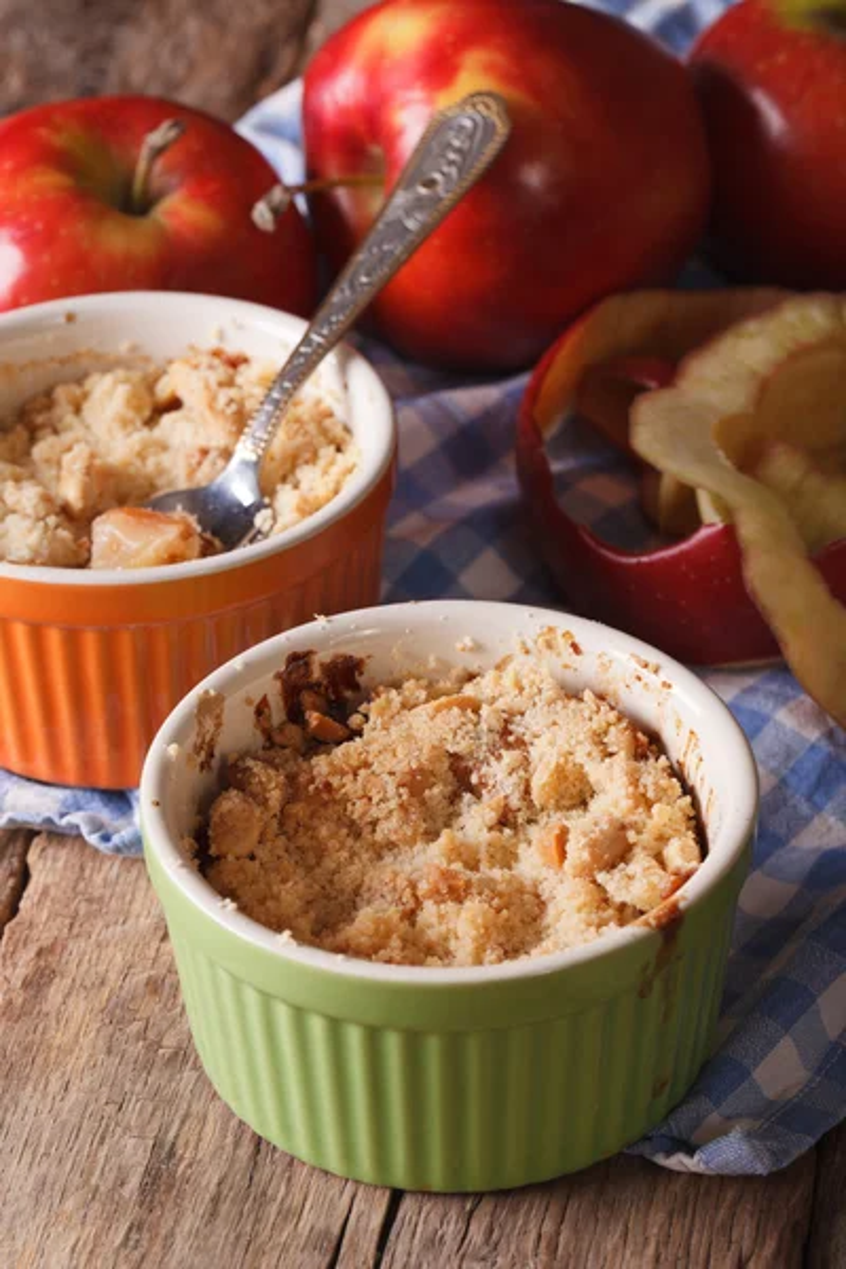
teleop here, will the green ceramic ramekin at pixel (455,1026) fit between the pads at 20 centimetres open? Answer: yes
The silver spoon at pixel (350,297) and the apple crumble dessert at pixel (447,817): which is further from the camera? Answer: the silver spoon
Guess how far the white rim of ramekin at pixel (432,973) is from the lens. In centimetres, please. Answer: Roughly 35.3 centimetres.
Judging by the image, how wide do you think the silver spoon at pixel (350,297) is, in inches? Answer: I'd say 0.9 inches.
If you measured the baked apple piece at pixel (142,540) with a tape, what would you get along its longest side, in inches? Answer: Approximately 0.8 inches.
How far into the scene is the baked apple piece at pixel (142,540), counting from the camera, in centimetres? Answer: Maybe 44.7 centimetres.
